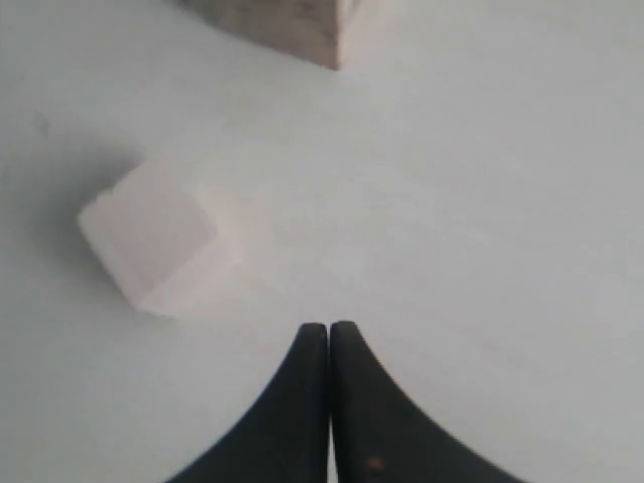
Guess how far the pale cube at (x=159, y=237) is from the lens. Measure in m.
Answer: approximately 0.222m
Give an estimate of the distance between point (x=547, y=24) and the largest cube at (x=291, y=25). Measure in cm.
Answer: approximately 14.8cm
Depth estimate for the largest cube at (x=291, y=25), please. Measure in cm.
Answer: approximately 26.0cm
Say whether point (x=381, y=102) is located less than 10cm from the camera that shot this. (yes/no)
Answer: no
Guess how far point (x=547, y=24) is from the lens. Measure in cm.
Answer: approximately 28.6cm
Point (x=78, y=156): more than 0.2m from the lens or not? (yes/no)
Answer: yes
